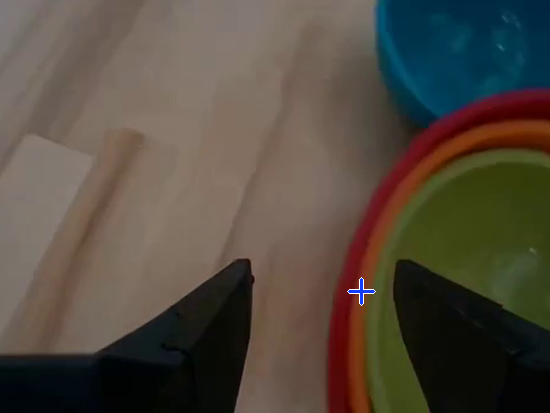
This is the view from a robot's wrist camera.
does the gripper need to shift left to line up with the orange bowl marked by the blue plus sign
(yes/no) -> No
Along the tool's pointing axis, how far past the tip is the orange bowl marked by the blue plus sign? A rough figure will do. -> 0.05m
